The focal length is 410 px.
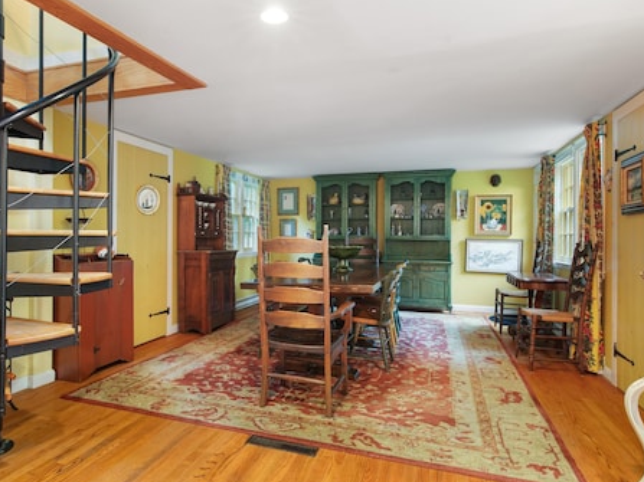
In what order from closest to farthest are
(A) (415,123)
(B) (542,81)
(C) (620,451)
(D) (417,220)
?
(C) (620,451) → (B) (542,81) → (A) (415,123) → (D) (417,220)

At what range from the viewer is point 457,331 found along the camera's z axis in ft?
17.6

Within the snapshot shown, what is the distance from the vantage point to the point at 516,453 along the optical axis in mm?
2384

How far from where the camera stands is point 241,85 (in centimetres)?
292

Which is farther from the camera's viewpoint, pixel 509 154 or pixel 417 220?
pixel 417 220

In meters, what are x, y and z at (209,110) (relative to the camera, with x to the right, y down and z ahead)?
(-1.00, -1.15, 3.48)

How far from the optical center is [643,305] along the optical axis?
3.17 m

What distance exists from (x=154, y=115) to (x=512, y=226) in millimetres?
5563

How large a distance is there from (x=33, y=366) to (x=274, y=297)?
2113mm

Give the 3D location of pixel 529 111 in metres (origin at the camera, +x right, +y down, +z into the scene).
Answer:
(1.76, -1.12, 3.75)

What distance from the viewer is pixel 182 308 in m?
4.94

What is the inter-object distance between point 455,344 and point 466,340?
281 mm

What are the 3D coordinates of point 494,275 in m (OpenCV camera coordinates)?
(2.68, 0.54, 6.84)

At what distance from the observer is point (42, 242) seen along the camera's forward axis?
1.90 m

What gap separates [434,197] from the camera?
7.01 meters

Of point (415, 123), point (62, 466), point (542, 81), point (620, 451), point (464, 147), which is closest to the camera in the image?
point (62, 466)

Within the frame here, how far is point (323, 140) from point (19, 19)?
300 centimetres

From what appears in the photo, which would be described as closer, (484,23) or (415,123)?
(484,23)

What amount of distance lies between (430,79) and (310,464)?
2540mm

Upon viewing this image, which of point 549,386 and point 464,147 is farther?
point 464,147

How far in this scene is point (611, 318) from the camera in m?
3.69

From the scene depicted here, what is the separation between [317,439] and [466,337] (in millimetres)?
3150

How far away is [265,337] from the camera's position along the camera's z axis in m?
2.73
